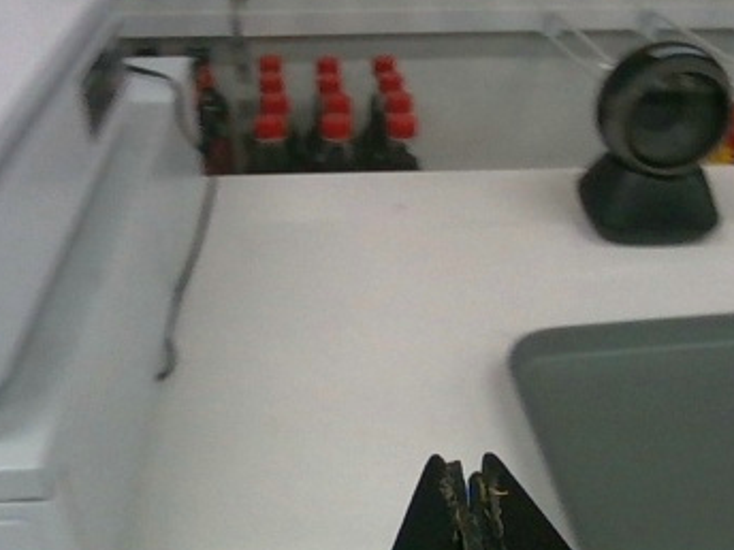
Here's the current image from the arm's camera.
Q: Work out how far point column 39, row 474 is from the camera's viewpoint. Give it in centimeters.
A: 28.1 centimeters
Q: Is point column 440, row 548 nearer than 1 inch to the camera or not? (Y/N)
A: N
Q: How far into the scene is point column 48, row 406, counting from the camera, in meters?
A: 0.302 meters
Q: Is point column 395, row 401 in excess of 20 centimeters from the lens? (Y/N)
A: Y
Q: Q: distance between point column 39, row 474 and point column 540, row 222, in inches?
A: 17.4 inches
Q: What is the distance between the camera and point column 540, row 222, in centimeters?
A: 64.0 centimeters
